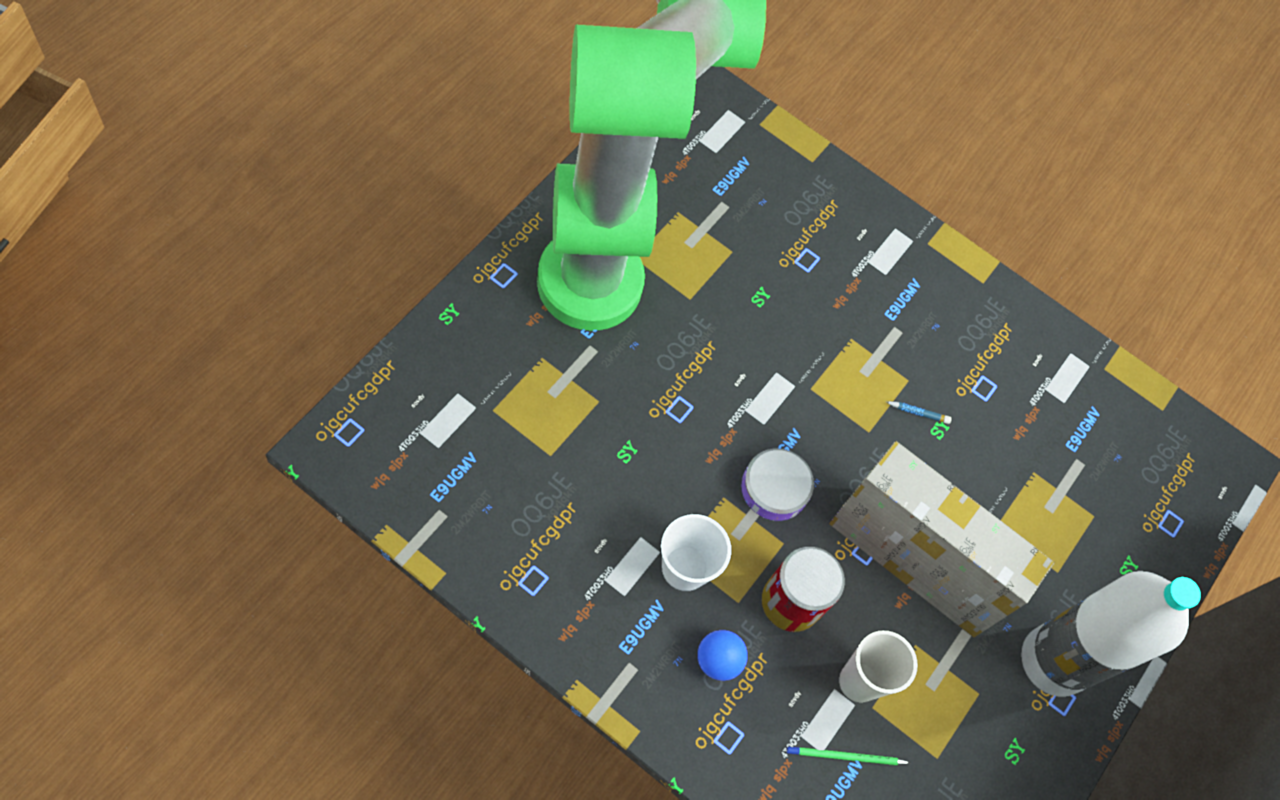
**Is the can at (777, 484) at a shallower depth than the spot at pixel (866, 158)?**
Yep.

**Please tell me the depth of the pen at (921, 412) as seen from the camera. Use metres. Tell me briefly.**
The pen at (921, 412) has a depth from the camera of 1.69 metres.

**Does the cup at (694, 552) fall at a range of less than 3 metres from the camera?**
Yep.

